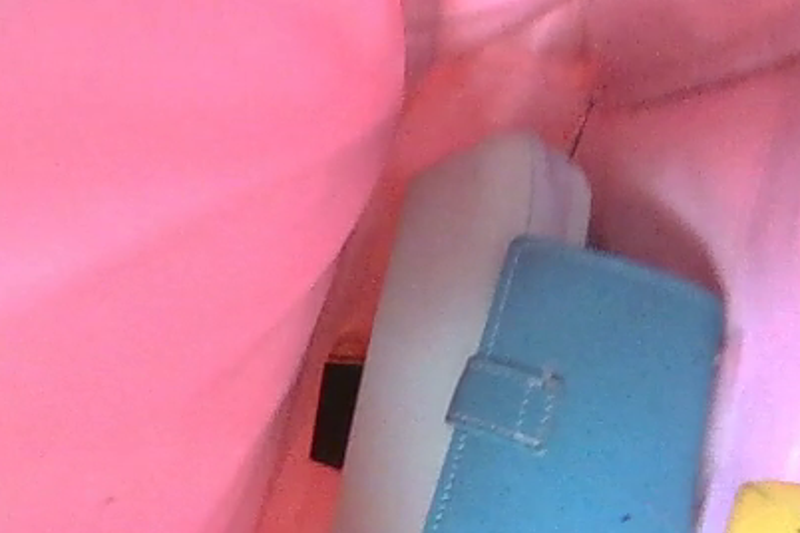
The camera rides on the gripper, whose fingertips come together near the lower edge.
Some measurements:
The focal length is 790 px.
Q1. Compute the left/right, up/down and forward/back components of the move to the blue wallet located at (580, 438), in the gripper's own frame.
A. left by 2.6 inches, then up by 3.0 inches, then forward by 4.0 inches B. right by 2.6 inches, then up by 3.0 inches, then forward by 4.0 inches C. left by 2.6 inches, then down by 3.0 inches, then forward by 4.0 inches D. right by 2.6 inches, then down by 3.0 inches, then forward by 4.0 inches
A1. D

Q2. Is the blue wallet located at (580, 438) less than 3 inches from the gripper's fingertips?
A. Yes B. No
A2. B

